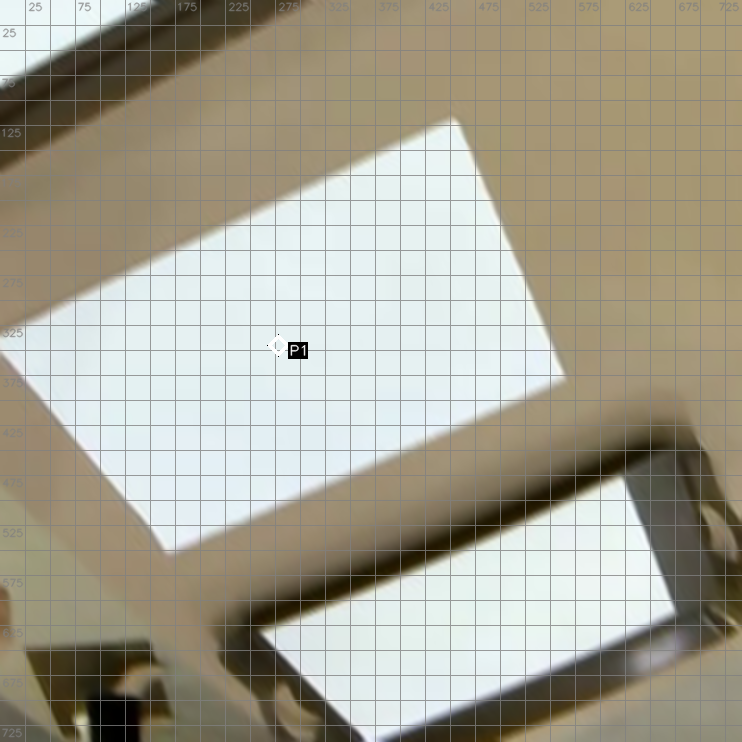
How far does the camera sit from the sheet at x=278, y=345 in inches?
Looks like 23.6 in.
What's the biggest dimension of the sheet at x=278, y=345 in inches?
11.5 in.
